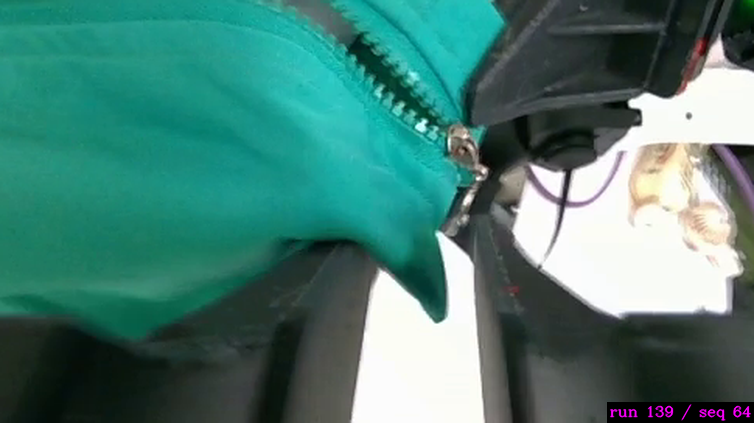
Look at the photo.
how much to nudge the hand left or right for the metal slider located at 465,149 11 mm to the right
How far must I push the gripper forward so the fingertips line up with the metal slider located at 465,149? 20 mm
